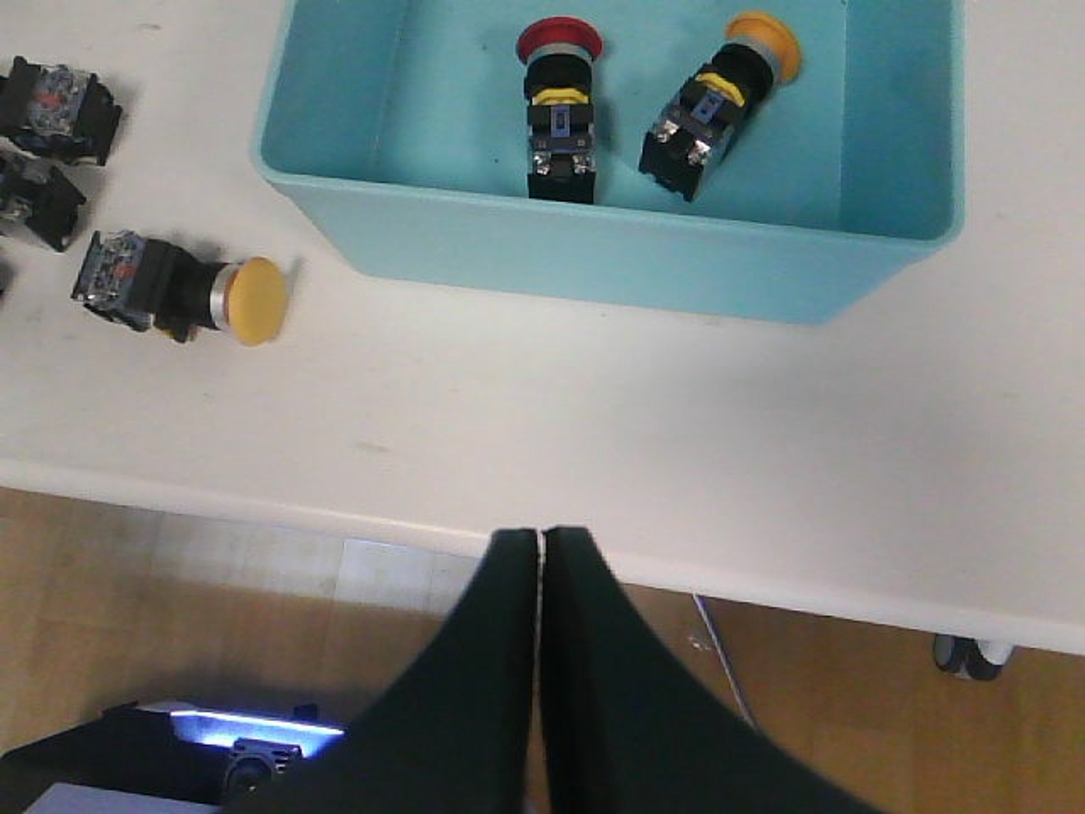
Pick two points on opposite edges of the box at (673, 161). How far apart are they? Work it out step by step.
True span ~ 23.8 cm
Edges: (255, 161), (960, 161)
Span in the image = 960 - 255 = 705 px
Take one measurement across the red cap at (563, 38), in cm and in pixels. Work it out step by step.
True span ~ 3.7 cm
Edges: (519, 40), (600, 38)
Span in the image = sqrt((600 - 519)**2 + (40 - 38)**2) = 81 px
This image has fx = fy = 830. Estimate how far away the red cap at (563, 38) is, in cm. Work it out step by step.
Distance = focal length * true span / span in the image = 830 * 3.7 / 81 = 37.9 cm
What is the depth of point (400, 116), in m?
0.406
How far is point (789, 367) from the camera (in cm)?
37.3
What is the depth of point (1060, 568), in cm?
35.0
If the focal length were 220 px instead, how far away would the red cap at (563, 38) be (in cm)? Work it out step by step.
Distance = focal length * true span / span in the image = 220 * 3.7 / 81 = 10.0 cm
